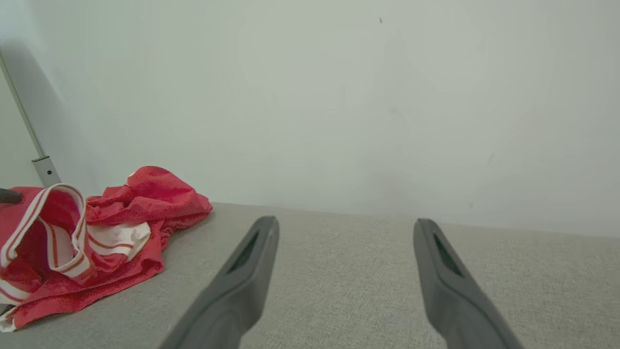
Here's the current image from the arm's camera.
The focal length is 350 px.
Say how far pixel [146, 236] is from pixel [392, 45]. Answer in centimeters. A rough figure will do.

47 centimeters

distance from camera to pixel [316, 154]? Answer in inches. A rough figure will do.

29 inches

